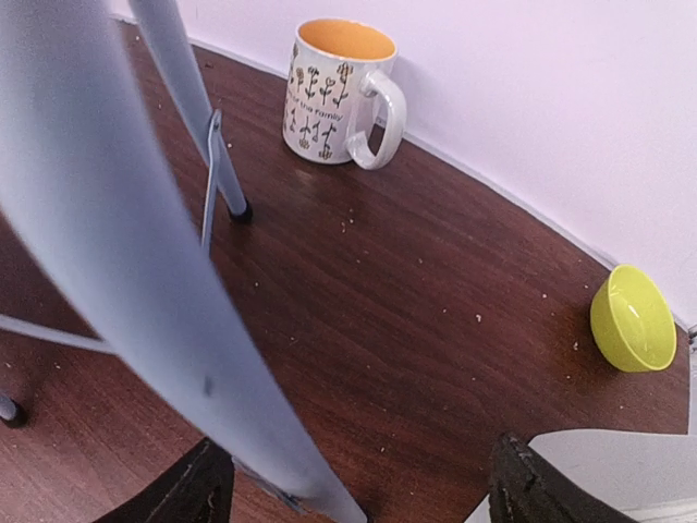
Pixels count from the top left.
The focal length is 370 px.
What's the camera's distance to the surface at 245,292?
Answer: approximately 26.4 cm
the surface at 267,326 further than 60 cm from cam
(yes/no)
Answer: no
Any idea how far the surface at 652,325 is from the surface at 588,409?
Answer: approximately 12.7 cm
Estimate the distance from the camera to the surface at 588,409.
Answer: approximately 27.2 cm
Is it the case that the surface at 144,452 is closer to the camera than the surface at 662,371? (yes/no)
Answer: yes
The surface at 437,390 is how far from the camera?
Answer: approximately 25.7 cm
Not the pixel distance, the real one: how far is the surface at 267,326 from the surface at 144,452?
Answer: approximately 12.5 cm
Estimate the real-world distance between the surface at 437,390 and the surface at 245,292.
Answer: approximately 15.9 cm
